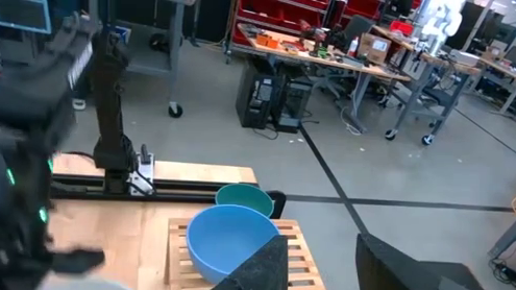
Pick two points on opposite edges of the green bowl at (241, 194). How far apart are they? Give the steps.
Actual size ≈ 14.9 cm
Edge pixels: (219, 190), (273, 204)
Apparent size = √((273 - 219)² + (204 - 190)²) = 56 px
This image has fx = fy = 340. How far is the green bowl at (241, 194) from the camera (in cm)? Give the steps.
Depth = focal length · actual size / apparent size = 340 · 14.9 / 56 = 90.5 cm
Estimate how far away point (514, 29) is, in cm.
552.5
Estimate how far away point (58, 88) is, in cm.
39.3
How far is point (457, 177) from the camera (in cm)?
358.2
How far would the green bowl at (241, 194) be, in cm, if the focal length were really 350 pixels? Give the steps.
Depth = focal length · actual size / apparent size = 350 · 14.9 / 56 = 93.1 cm
